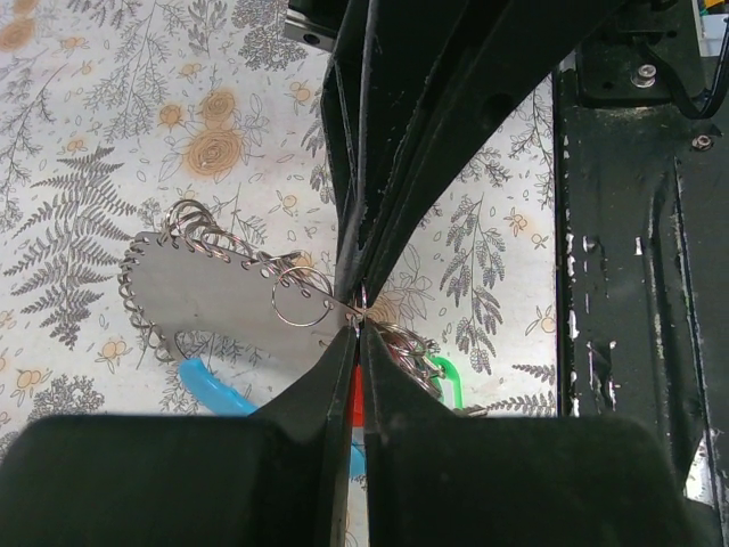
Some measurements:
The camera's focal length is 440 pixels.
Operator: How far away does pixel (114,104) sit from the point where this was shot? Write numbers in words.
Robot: Thirty-five centimetres
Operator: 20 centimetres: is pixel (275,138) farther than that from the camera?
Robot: Yes
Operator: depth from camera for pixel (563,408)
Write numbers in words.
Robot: Twenty-three centimetres
